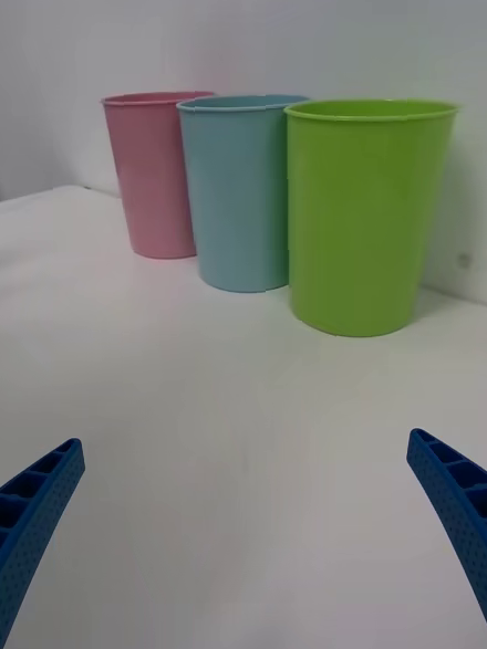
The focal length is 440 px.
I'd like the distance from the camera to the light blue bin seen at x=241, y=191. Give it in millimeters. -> 505
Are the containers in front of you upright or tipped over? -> Upright
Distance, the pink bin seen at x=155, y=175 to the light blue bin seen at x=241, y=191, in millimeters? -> 168
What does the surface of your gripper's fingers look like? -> Your blue fingers have a fine textured surface with hollow openings along their sides.
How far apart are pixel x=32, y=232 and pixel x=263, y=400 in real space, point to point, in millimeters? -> 635
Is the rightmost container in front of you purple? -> No, the rightmost container is lime green.
